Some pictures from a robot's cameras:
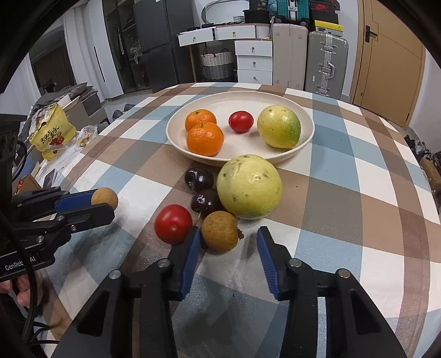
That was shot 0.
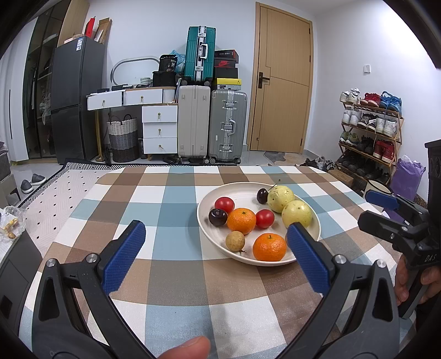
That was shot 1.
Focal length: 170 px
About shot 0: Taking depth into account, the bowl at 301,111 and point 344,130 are 0.090 meters apart.
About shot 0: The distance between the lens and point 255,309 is 0.094 meters.
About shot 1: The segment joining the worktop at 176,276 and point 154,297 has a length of 0.038 meters.
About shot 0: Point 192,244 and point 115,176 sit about 0.171 meters from each other.
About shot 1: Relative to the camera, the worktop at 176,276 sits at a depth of 0.167 meters.
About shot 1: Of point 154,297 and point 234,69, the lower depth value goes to point 154,297.
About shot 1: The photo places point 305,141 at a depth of 2.451 meters.
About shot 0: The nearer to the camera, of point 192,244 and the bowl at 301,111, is point 192,244.
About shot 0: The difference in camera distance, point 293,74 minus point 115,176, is 0.993 meters.
